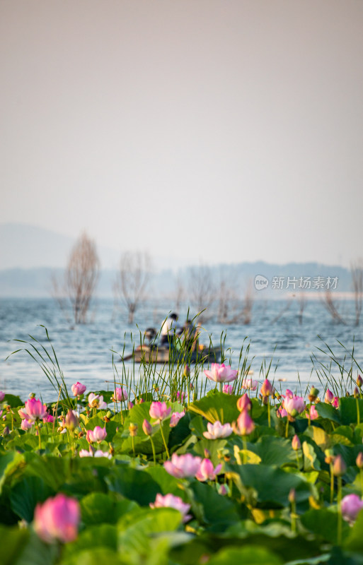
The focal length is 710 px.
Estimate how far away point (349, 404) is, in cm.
435.8
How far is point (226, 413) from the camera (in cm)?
396.4
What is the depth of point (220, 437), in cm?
368.3
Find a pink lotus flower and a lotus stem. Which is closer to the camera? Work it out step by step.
Pink lotus flower: pixel (57, 519), depth ~ 252.9 cm
Lotus stem: pixel (339, 510), depth ~ 306.1 cm
Compare the depths: 252.9 < 306.1
Closer to the camera: pink lotus flower
